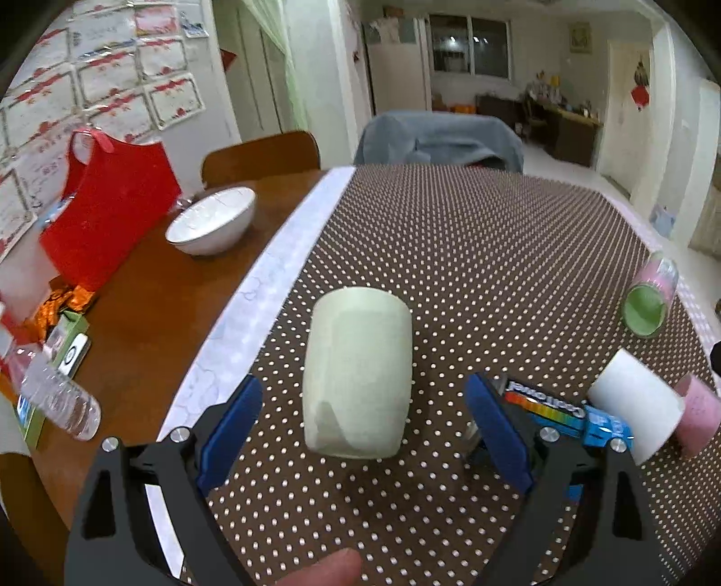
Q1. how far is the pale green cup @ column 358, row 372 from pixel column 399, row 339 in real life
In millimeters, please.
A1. 38 mm

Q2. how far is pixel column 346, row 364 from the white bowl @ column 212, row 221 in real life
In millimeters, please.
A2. 434 mm

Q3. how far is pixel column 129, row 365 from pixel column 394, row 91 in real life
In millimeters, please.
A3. 3747 mm

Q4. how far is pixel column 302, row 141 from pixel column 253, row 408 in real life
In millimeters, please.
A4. 778 mm

